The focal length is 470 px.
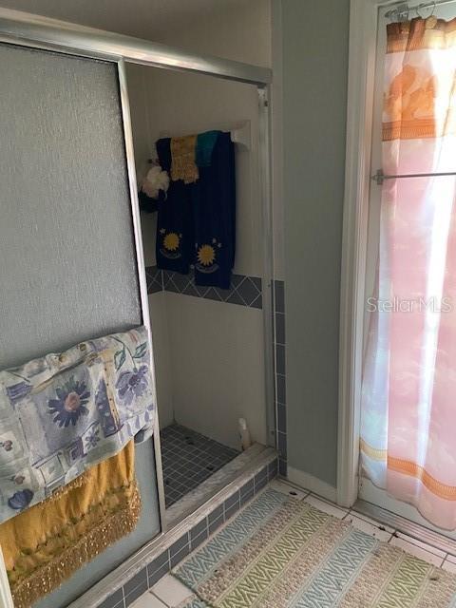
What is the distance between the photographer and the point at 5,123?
1.11 metres

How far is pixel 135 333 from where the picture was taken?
4.68 feet

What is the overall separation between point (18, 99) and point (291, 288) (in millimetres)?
1198

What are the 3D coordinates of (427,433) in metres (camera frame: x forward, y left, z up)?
(1.74, -0.73, -0.48)

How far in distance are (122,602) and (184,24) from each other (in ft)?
7.20

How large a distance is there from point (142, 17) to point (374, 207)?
116 centimetres

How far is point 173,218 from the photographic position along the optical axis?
7.36 ft

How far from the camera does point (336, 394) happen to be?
1.91 metres

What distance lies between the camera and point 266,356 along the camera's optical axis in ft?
6.98

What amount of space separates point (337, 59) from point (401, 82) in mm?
238

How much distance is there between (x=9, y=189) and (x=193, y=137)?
1108 mm

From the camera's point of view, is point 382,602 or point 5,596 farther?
point 382,602

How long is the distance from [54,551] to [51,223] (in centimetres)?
89

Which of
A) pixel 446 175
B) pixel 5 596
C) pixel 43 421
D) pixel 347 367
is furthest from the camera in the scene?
pixel 347 367

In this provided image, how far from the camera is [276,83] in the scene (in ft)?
5.90

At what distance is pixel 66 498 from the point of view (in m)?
1.31

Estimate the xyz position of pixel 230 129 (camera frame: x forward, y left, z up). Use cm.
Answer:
(201, -1, 74)

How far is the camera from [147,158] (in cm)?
236

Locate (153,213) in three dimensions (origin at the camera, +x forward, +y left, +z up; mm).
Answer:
(2398, 378, 460)

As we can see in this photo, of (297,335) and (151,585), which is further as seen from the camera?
(297,335)

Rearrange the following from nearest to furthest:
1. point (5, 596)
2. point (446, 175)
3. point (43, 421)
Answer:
point (5, 596) → point (43, 421) → point (446, 175)

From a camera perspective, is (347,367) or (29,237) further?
(347,367)

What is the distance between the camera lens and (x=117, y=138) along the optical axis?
135 cm
